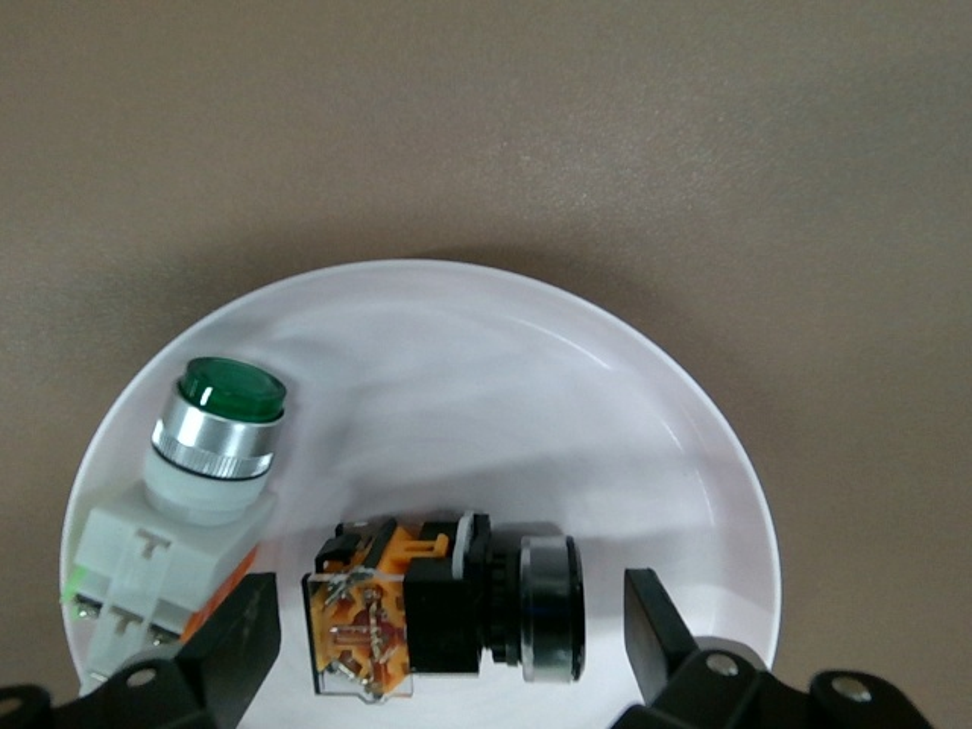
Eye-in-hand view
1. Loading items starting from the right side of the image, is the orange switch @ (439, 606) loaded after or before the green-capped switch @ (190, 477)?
before
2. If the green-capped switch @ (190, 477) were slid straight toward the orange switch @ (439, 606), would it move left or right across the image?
right
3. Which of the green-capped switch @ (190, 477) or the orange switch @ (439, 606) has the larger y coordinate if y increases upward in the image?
the green-capped switch
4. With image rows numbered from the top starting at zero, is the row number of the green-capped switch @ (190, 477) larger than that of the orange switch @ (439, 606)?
no
